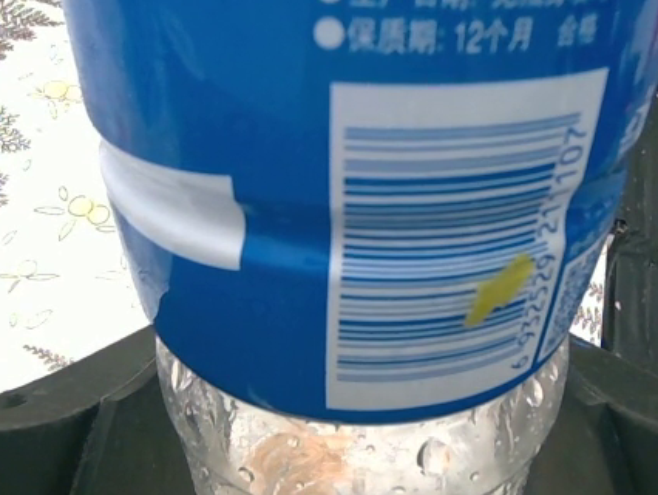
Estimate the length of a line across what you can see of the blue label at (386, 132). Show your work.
Physical size ≈ 4.9 cm
Endpoints: (101, 132), (638, 132)
Size in pixels = 638 - 101 = 537 px
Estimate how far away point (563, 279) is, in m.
0.058
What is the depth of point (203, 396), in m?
0.071
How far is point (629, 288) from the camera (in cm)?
30.2
